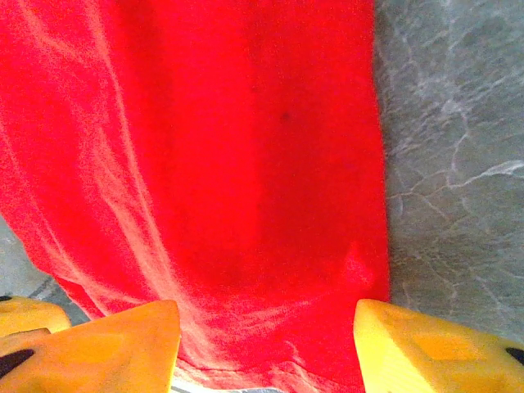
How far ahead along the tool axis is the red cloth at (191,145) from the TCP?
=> That'd be 2.3 centimeters.
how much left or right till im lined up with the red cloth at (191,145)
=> Something like 2.2 centimeters to the left.
